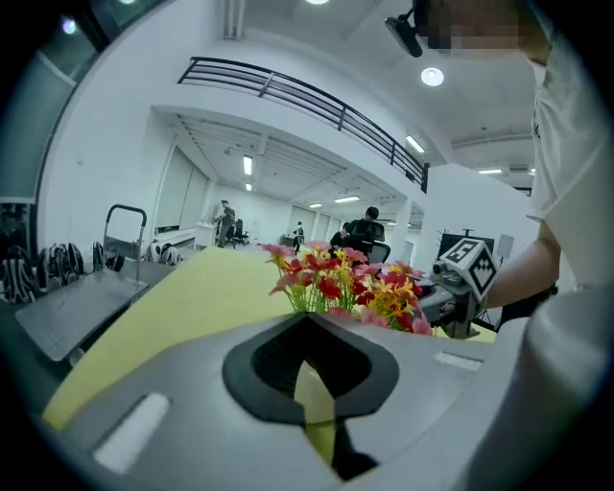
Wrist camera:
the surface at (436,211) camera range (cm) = 298
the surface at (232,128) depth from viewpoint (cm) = 214
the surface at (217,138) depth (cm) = 255
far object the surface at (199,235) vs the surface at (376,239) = surface at (199,235)
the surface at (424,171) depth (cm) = 335
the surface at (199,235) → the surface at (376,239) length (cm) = 447
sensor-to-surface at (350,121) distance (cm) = 233
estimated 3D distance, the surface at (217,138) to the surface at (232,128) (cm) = 76
